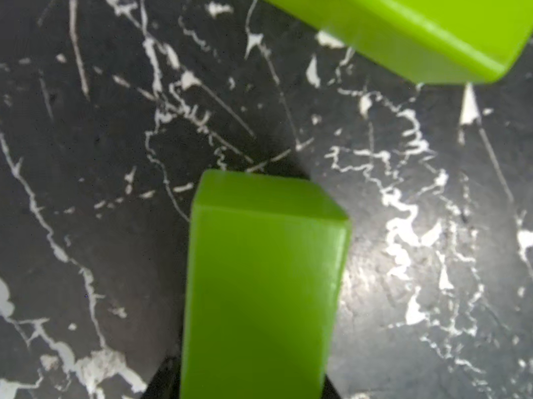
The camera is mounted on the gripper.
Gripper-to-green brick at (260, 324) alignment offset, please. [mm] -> right 3; up 34
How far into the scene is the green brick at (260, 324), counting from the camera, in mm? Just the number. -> 68
